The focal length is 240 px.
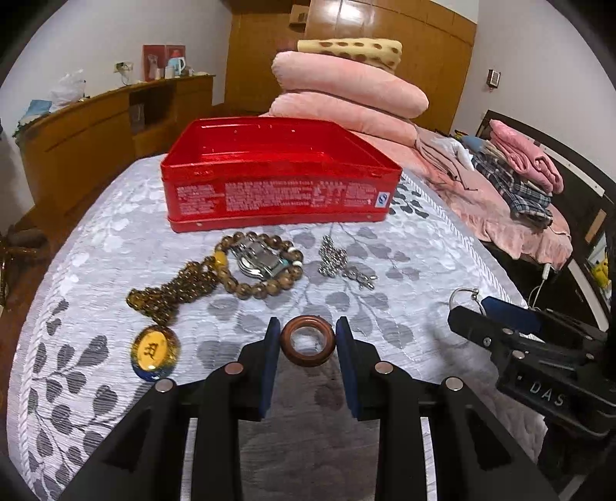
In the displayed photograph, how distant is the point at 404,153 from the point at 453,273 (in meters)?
0.73

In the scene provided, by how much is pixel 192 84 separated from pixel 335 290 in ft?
8.43

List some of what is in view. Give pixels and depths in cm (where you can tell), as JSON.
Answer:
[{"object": "yellow oval pendant", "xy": [155, 353], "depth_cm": 11.4}, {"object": "metal wristwatch", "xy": [262, 260], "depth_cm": 17.5}, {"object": "wooden sideboard", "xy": [96, 127]}, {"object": "brown wooden ring", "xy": [307, 340]}, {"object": "open red tin box", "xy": [281, 174], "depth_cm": 19.4}, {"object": "yellow spotted cushion", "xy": [350, 48]}]

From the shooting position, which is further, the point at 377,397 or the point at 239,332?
the point at 239,332

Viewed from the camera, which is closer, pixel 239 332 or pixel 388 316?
pixel 239 332

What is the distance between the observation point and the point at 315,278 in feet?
0.63

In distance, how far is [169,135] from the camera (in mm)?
1576

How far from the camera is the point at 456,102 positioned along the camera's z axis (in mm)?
2304

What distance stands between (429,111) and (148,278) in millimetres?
3664

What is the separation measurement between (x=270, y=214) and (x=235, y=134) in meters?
0.23

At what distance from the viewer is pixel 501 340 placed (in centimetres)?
9.0

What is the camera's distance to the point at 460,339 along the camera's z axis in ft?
0.54

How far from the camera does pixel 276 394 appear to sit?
120mm

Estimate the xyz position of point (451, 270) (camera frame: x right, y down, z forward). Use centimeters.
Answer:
(15.7, 0.9, 22.5)

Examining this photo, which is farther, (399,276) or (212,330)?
(399,276)

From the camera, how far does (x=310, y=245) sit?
220 millimetres

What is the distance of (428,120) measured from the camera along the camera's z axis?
2.59 m

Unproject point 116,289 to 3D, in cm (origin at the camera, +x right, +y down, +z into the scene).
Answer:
(-15.5, 2.2, 14.4)
